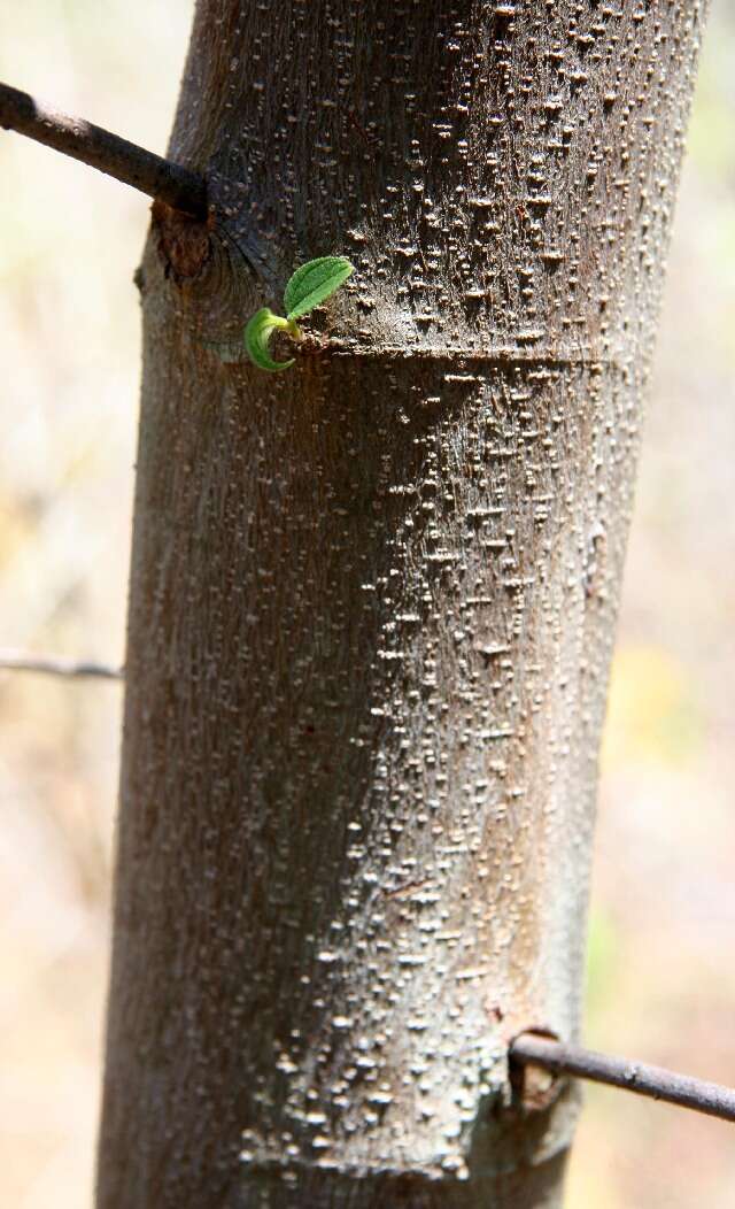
| pixel x=206, y=717 camera depth (meters) | 0.353 |
| pixel x=574, y=355 distance from pixel x=249, y=8 (meters) | 0.092 |
| dist pixel x=215, y=566 to the green sprout at x=295, y=307 (meters) | 0.064 |
| lens-to-pixel x=574, y=355 distance (meters) | 0.331 |
| the green sprout depth (from camera) (meters) | 0.302 |
| camera-to-pixel x=215, y=566 distance (meters) | 0.342 |
